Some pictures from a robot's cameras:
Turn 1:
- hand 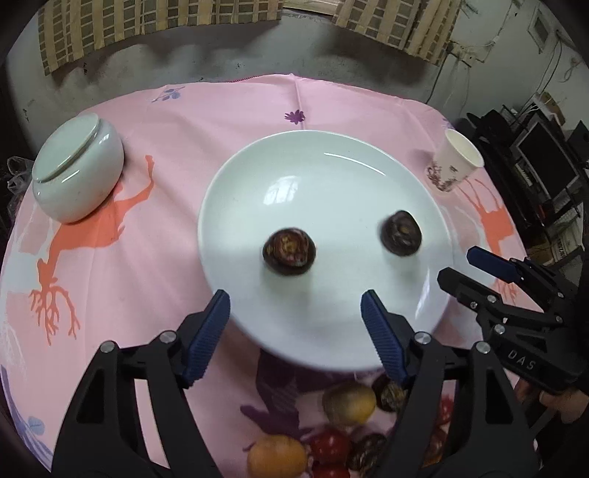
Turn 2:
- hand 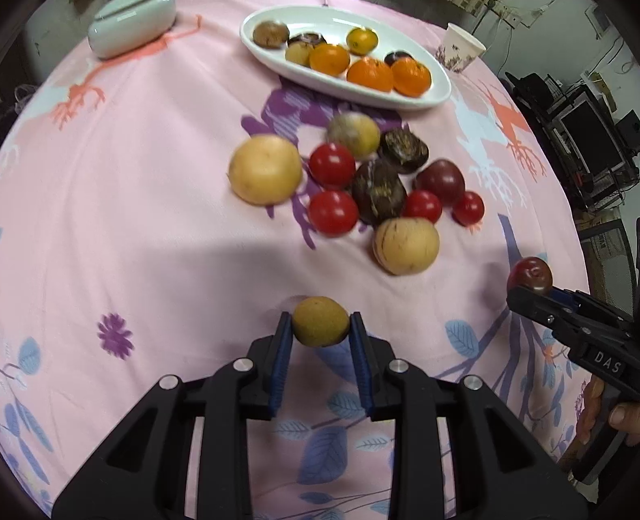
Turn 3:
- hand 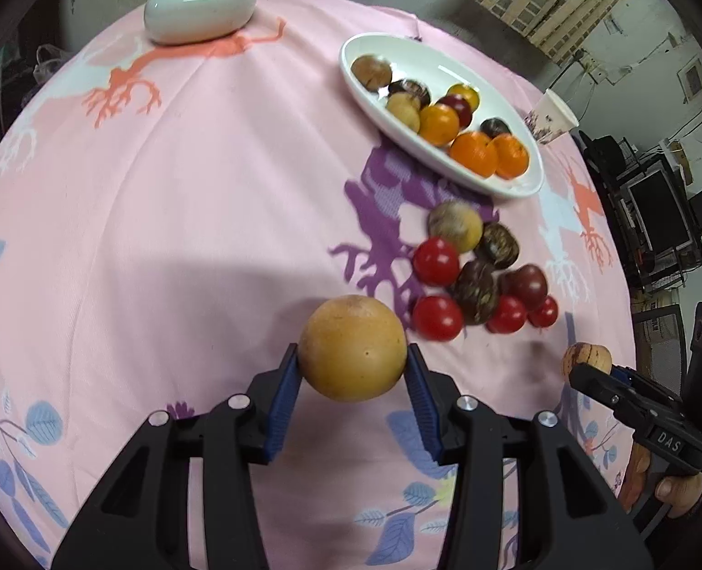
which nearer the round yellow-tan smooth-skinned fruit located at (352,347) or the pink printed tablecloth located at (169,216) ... The round yellow-tan smooth-skinned fruit
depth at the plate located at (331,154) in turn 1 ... 25.9 cm
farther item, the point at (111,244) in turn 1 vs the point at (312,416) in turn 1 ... The point at (111,244) in turn 1
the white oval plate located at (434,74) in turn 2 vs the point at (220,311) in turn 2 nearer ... The point at (220,311) in turn 2
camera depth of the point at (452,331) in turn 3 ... 15.3 cm
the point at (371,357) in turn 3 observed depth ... 10.0 cm
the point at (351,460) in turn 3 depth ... 13.5 cm
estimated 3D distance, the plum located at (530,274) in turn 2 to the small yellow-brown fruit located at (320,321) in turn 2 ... 14.9 cm
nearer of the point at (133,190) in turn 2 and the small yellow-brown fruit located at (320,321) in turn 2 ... The small yellow-brown fruit located at (320,321) in turn 2
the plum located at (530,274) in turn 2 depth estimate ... 12.9 cm
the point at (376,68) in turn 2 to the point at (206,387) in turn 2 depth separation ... 10.0 cm
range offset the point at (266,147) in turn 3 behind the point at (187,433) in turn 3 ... 10.5 cm
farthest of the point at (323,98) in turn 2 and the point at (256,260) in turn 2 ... The point at (323,98) in turn 2
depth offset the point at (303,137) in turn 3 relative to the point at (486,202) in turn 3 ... -5.2 cm
